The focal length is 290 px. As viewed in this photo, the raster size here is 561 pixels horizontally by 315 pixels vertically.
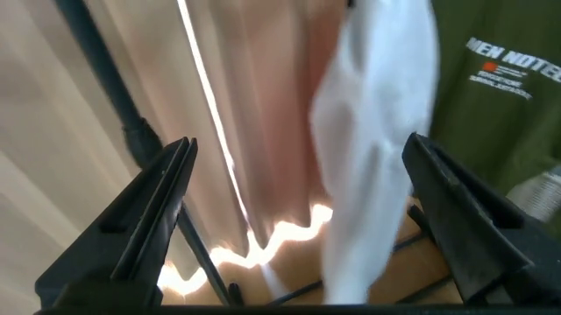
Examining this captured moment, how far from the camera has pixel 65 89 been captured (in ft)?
1.62

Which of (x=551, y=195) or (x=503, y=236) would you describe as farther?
(x=551, y=195)

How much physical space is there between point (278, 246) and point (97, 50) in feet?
3.21

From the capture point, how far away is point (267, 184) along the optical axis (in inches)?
34.39

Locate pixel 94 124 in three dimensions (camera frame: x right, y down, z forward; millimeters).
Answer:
(-359, -60, 549)

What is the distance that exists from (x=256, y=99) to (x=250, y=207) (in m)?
0.40

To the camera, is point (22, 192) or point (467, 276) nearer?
point (467, 276)

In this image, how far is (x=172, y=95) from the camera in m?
0.59

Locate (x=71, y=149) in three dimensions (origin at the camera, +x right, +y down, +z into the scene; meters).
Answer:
(-0.434, -0.012, 0.589)

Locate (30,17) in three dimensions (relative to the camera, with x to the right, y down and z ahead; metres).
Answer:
(-0.357, -0.200, 0.405)

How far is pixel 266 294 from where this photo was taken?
0.96m

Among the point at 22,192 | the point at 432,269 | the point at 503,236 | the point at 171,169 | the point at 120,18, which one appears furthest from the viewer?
the point at 432,269

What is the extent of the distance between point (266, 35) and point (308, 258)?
31.37 inches

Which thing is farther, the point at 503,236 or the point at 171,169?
the point at 171,169

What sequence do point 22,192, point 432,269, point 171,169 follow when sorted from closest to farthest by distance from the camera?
point 171,169 → point 22,192 → point 432,269

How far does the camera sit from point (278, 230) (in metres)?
1.08

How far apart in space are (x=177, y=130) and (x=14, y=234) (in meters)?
0.47

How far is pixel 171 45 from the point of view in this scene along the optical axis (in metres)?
0.51

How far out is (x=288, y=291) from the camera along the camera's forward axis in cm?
96.4

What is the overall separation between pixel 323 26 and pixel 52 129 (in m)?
0.59

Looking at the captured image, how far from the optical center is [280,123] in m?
0.74

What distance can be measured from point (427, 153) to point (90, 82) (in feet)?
1.83

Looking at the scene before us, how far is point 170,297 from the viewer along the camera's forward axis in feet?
3.31
